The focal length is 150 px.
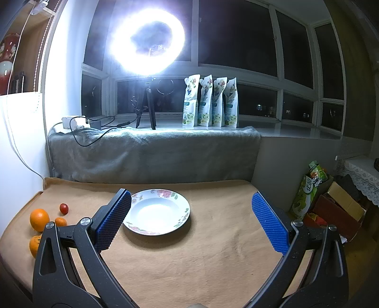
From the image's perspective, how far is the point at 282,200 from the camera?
59.1 centimetres

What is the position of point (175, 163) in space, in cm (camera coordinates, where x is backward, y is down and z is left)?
(-45.7, 4.1, 4.5)

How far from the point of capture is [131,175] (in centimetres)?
43.7

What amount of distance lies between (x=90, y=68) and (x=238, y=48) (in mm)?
1154

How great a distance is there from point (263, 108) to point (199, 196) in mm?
1143

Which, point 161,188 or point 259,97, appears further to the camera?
point 259,97

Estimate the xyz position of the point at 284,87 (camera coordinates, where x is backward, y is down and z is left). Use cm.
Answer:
(-110.8, -60.5, -91.1)

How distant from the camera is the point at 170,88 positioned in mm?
1099

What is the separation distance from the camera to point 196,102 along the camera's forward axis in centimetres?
57.4

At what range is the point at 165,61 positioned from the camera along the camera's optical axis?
0.446 meters

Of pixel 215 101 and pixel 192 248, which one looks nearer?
pixel 192 248

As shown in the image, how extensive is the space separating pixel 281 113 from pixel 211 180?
116.1cm

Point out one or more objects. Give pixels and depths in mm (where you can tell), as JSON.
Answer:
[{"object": "grey blanket", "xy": [151, 151], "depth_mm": 431}, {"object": "floral white plate", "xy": [157, 214], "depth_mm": 352}, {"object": "ring light", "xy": [148, 42]}]

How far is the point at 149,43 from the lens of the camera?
1.451 feet

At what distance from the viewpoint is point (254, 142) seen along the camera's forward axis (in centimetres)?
46.5

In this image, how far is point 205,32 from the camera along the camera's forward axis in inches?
36.33

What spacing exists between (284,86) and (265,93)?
0.246 meters

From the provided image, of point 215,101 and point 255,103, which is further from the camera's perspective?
point 255,103
